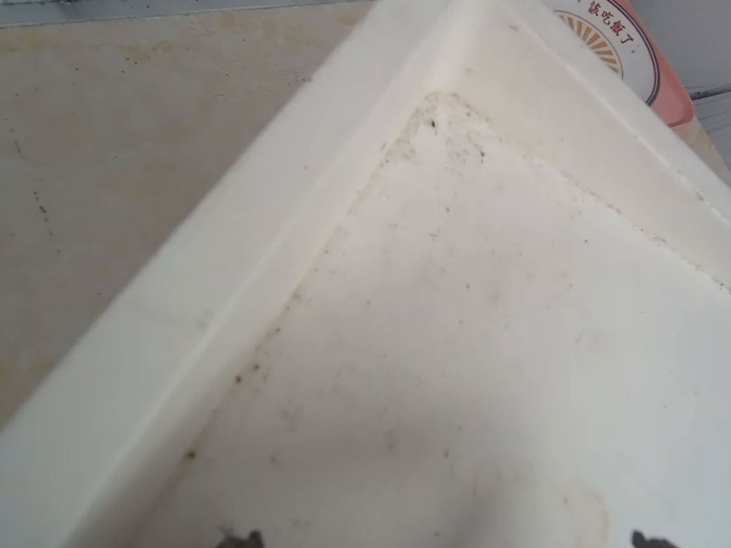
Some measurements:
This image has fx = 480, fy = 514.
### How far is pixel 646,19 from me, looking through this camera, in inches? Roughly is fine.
Roughly 24 in.

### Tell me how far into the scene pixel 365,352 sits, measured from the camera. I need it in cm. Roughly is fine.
Roughly 11 cm.

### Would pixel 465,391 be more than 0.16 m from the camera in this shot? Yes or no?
No.

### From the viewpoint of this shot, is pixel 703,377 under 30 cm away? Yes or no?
Yes.

